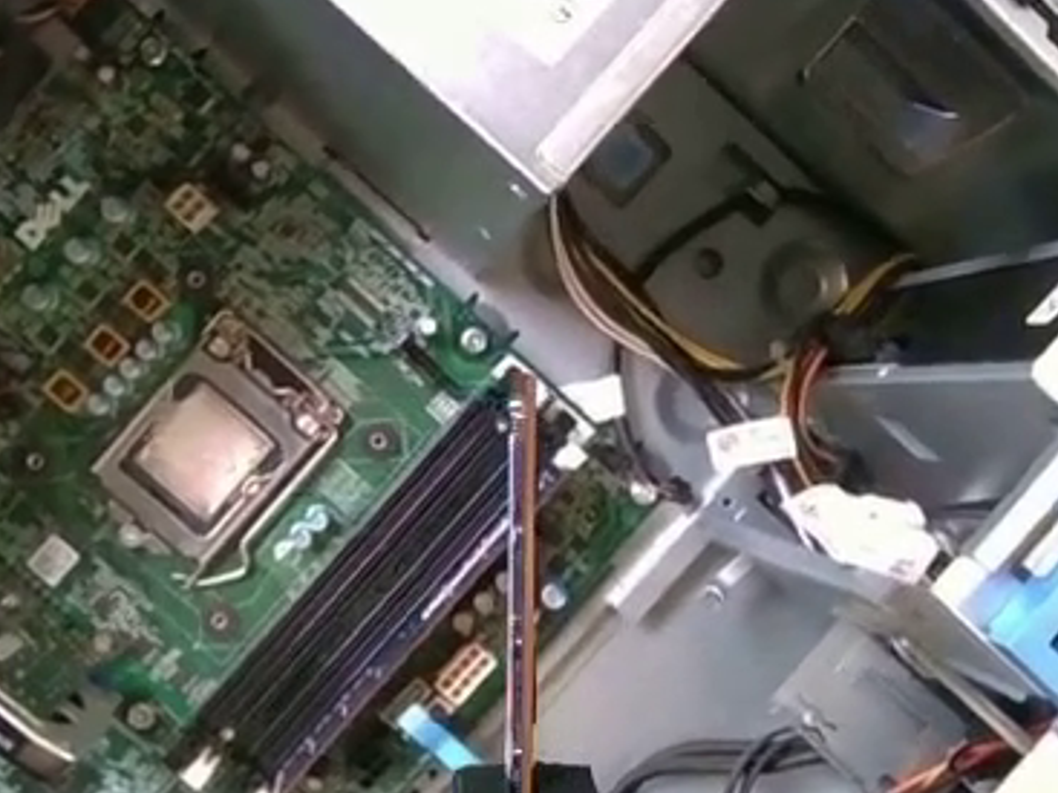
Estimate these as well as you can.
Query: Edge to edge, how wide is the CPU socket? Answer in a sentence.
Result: The span of the CPU socket from edge to edge is 0.067 m.
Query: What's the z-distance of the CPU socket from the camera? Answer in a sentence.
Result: The camera sees the CPU socket at a depth of 0.350 m.
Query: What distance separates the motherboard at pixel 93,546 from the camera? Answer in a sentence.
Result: The distance between the lens and the motherboard at pixel 93,546 is 0.354 m.
